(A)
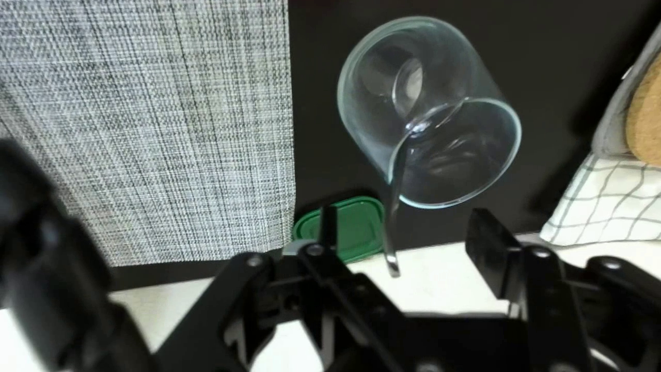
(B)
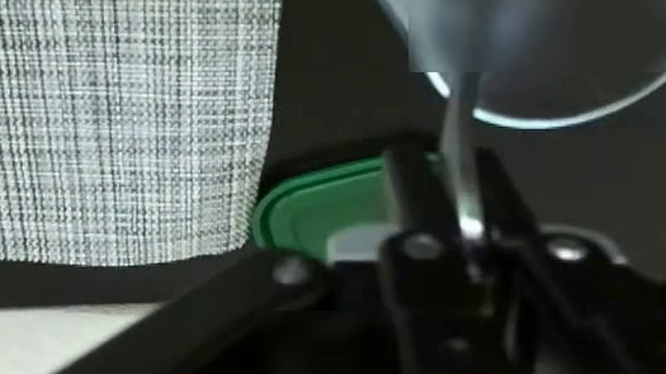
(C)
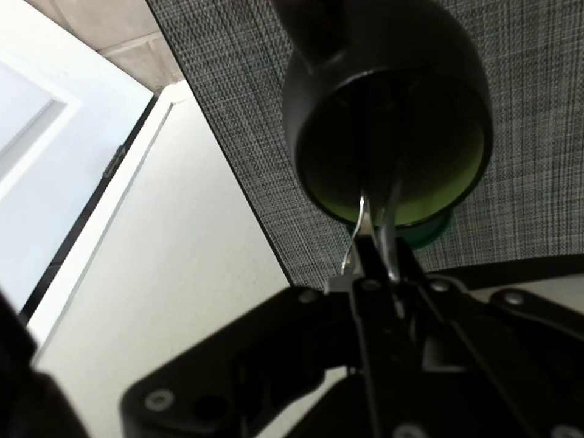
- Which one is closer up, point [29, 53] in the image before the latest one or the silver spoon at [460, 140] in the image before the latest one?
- The silver spoon at [460, 140] in the image before the latest one
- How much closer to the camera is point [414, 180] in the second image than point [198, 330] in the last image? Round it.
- 0.38 metres
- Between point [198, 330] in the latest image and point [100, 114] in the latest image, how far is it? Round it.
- 0.66 metres
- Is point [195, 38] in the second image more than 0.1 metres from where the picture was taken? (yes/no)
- Yes
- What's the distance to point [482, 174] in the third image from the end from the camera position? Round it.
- 0.20 metres
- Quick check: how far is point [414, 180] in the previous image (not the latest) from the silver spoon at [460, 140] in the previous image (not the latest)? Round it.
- 0.02 metres
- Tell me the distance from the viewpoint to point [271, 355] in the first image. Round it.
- 0.34 metres
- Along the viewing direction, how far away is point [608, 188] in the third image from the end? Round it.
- 0.40 metres
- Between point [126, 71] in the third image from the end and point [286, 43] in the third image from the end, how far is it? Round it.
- 0.10 metres
